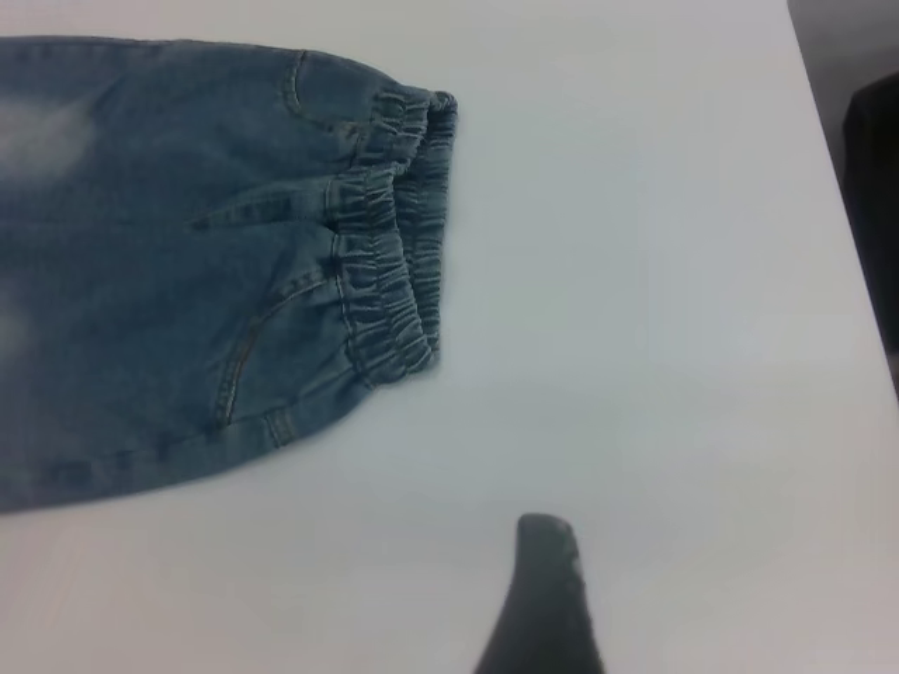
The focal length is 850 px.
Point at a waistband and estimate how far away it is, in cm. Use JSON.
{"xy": [386, 267], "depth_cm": 51.0}
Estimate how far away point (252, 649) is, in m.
0.407
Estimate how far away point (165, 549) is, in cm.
44.0
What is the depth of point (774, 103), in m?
0.575
